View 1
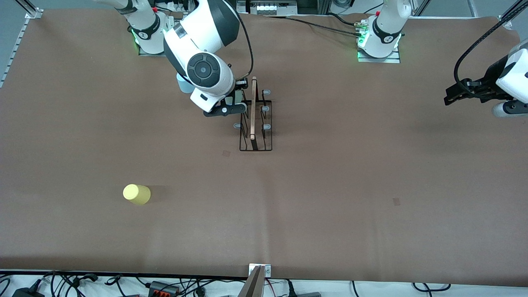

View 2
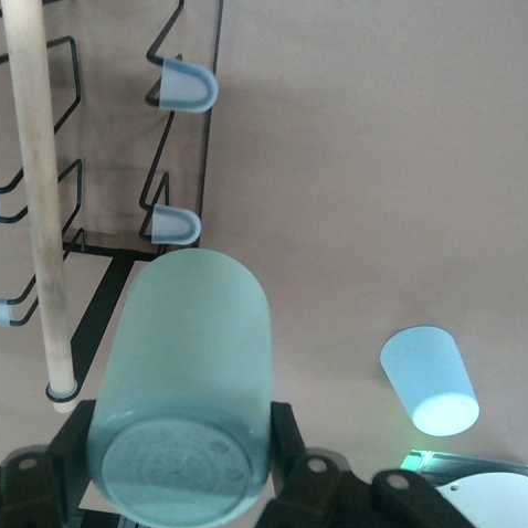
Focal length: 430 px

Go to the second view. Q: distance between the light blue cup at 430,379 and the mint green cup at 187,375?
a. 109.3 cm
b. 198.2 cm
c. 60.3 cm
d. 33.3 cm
d
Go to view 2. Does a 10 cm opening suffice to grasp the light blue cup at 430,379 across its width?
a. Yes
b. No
a
